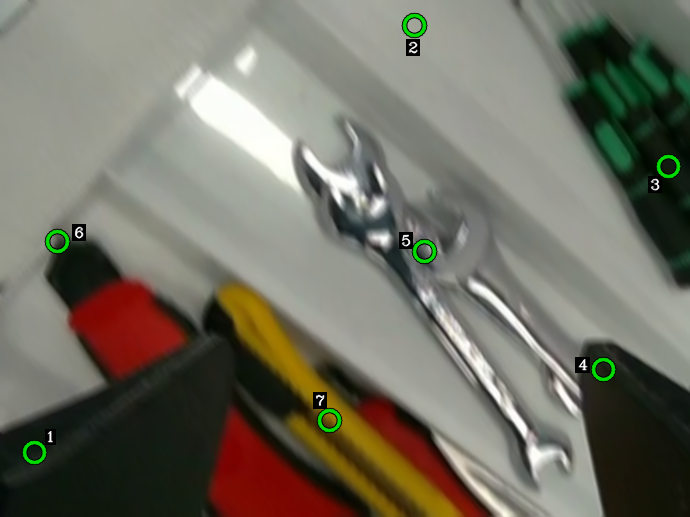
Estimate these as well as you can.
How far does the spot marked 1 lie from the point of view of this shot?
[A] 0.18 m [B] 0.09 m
[B] 0.09 m

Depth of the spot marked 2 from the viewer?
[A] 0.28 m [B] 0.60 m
[A] 0.28 m

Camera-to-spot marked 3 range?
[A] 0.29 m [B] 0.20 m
[A] 0.29 m

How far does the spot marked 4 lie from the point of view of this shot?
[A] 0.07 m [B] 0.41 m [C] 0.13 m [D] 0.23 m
[C] 0.13 m

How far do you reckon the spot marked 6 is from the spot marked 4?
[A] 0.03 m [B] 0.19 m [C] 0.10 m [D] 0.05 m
[B] 0.19 m

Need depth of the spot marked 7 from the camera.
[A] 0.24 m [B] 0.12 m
[A] 0.24 m

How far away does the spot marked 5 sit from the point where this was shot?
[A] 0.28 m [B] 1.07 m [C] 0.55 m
[A] 0.28 m

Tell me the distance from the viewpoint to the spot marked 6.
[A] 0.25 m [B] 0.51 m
[A] 0.25 m

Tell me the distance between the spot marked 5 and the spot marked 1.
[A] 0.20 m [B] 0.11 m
[A] 0.20 m

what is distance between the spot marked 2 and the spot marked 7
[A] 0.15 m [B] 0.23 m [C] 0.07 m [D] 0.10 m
[A] 0.15 m

